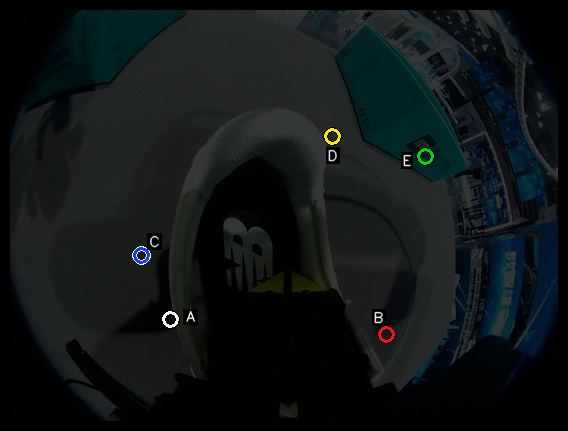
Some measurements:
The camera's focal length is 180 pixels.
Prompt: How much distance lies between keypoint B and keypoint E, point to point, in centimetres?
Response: 35.9 centimetres

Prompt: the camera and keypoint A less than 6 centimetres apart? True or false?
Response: False

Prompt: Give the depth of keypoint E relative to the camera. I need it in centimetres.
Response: 29.9 centimetres

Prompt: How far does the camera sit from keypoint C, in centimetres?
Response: 11.1 centimetres

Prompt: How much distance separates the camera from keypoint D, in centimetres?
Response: 24.2 centimetres

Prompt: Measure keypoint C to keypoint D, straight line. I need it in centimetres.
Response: 26.9 centimetres

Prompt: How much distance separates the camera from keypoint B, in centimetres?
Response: 21.2 centimetres

